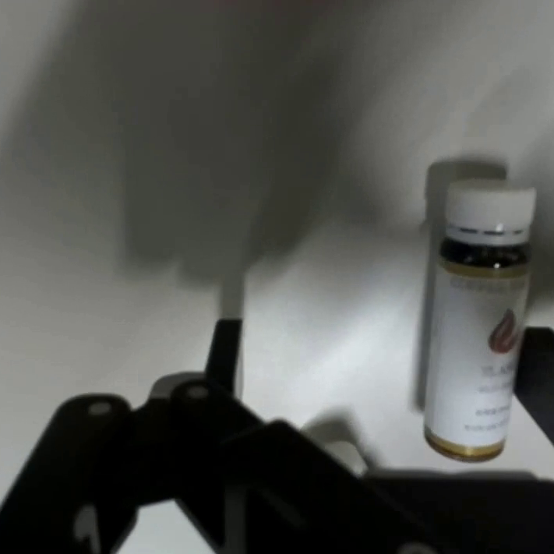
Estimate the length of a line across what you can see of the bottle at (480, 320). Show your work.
True size ≈ 2.4 cm
Edges: (433, 316), (524, 324)
Size in the image = √((524 - 433)² + (324 - 316)²) = 91 px
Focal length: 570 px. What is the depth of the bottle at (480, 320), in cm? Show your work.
Distance from the camera = focal length × true size / size in the image = 570 × 2.4 / 91 = 15.0 cm
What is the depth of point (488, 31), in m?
0.149
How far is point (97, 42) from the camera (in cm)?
14.7
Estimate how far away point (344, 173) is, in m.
0.160
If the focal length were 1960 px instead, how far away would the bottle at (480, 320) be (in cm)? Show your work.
Distance from the camera = focal length × true size / size in the image = 1960 × 2.4 / 91 = 51.7 cm
